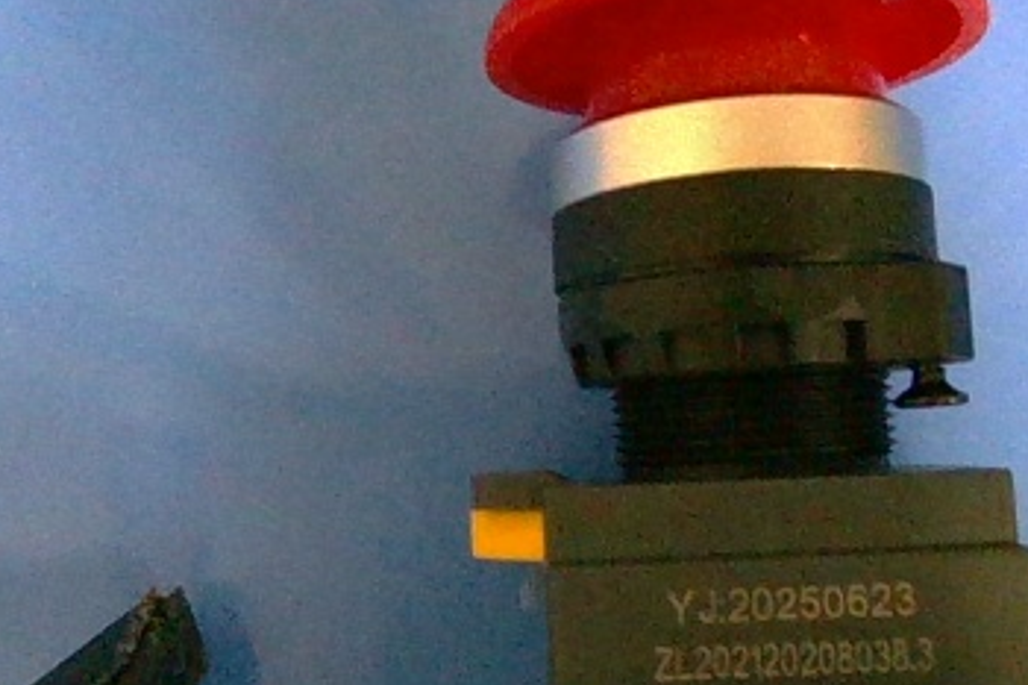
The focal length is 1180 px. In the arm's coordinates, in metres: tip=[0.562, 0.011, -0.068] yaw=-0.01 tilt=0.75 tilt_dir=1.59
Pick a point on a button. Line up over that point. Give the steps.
Button: pixel (765, 518)
Going straight down, the gripper lands at: (647, 608)
Gap right in the image ≈ 0.005 m
Gap up in the image ≈ 0.005 m
Image right, in the arm's axes = (cos(yaw), sin(yaw)) = (cos(-0.01), sin(-0.01)) = (1.000, -0.010)
Image up, in the arm's axes = (-sin(yaw), cos(yaw)) = (0.010, 1.000)
Move = gap right · image right + gap up · image up = 0.005 · (1.000, -0.010) + 0.005 · (0.010, 1.000) = (0.005, 0.005) m
Target = tip + move = (0.562, 0.011) + (0.005, 0.005) = (0.567, 0.016) m
Length of the move = √(0.005² + 0.005²) = 0.007 m
Lined up before moving (within 0.02 m)? 0.007 < 0.02, so yes
